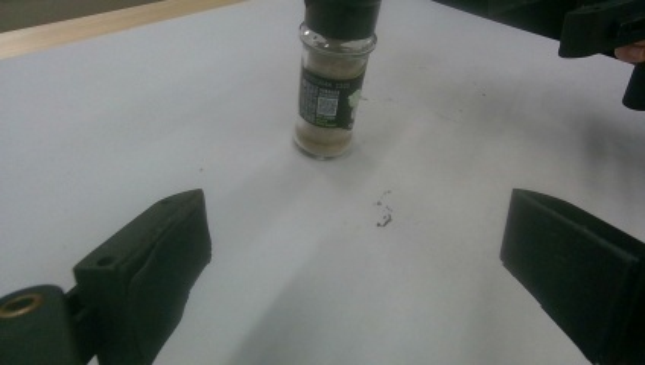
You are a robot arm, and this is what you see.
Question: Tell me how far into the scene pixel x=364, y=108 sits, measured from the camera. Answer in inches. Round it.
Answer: 11

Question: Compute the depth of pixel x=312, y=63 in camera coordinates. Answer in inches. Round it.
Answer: 7

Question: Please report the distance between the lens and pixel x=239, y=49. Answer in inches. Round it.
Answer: 12

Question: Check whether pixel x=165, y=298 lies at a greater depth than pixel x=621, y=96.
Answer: no

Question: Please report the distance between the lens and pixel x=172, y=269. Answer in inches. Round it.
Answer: 3

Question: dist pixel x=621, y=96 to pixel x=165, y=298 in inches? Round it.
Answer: 19

